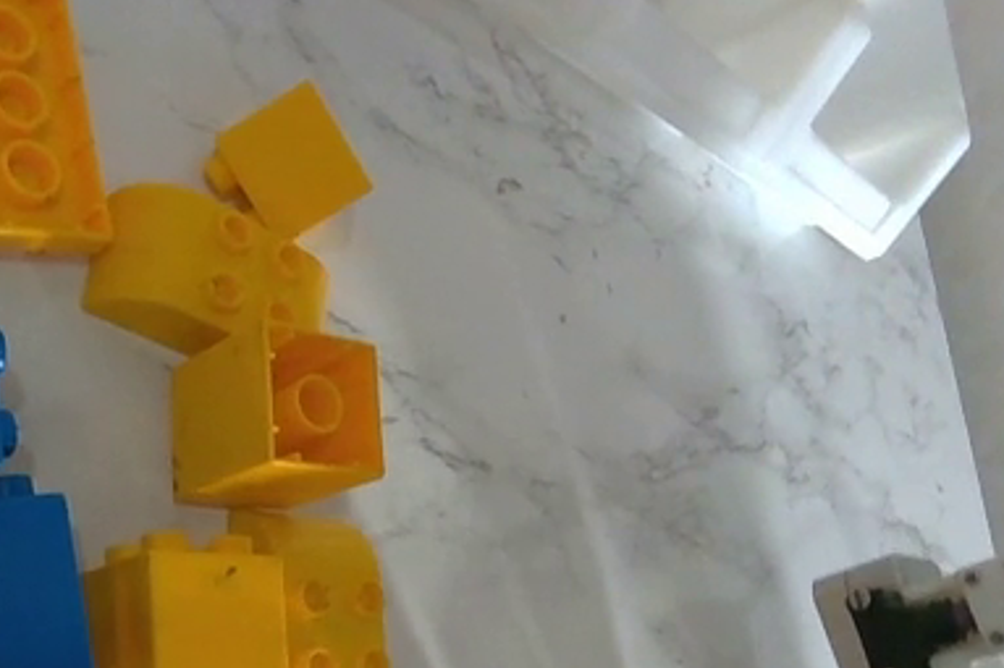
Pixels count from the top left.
The yellow brick seen at 192,271 has a width of 3.5cm.
In real life, the yellow brick seen at 192,271 is about 5.5cm long.
The real-world distance between the yellow lego seen at 24,174 and the yellow cube seen at 273,415 is approximately 7.6cm.
Measured from the camera, the yellow cube seen at 273,415 is 22.0cm away.
